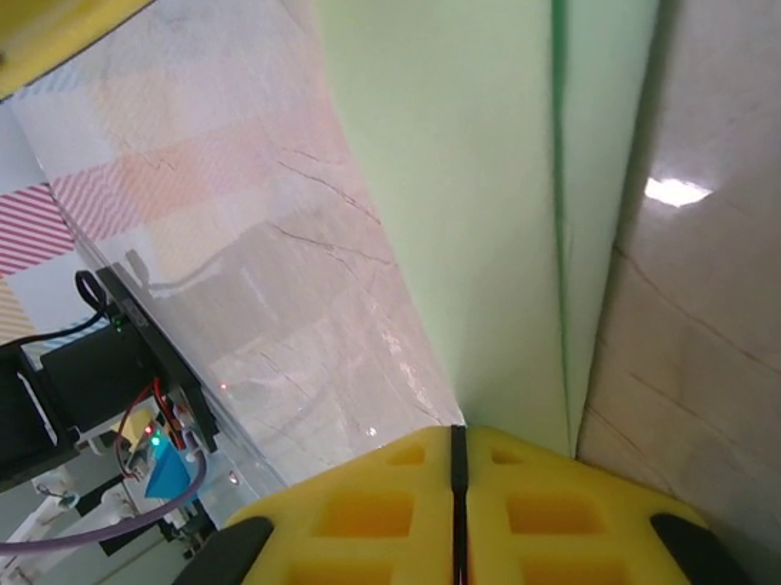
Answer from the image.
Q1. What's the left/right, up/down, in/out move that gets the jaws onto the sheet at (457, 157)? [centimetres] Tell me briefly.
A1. 0.1 cm left, 5.1 cm up and 0.1 cm back to get there.

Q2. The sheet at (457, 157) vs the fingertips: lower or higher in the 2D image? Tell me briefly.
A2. The sheet at (457, 157) is higher in the 2D image.

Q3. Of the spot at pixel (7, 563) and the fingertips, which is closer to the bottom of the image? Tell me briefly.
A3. The spot at pixel (7, 563) is closer to the bottom edge than the fingertips.

